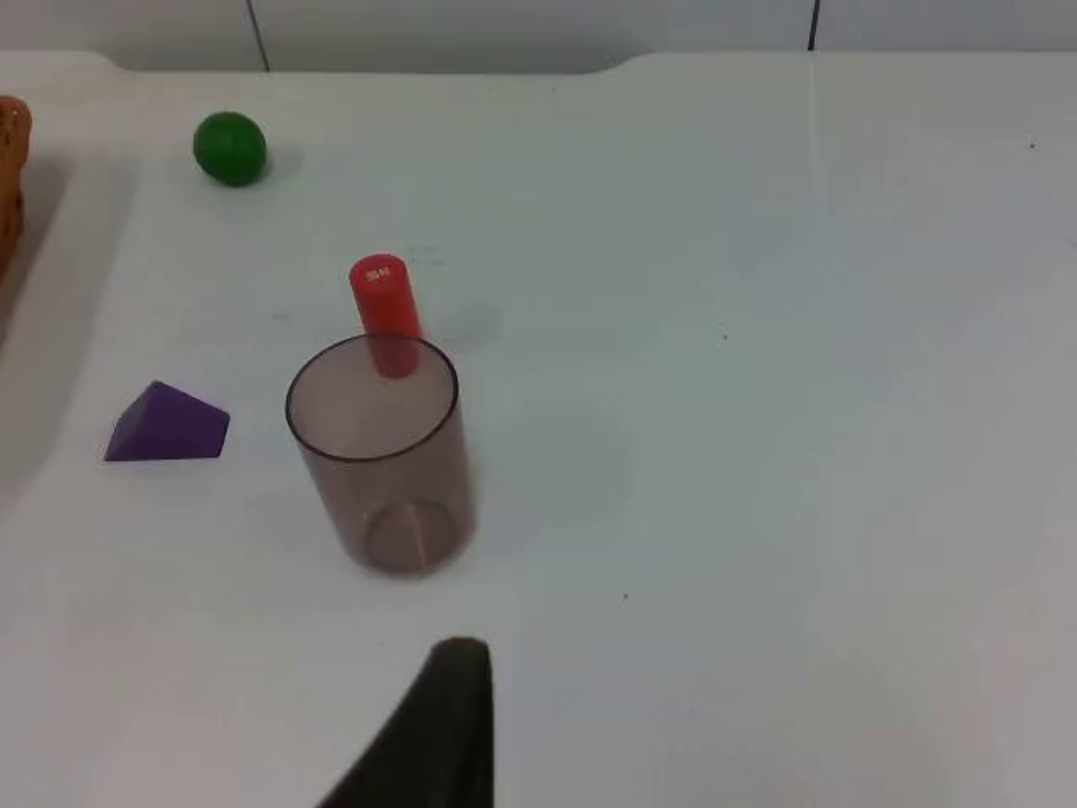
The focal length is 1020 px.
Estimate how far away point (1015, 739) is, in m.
0.39
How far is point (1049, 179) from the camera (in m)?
0.62
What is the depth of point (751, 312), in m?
0.56
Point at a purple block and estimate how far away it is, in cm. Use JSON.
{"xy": [165, 426], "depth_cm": 50.3}
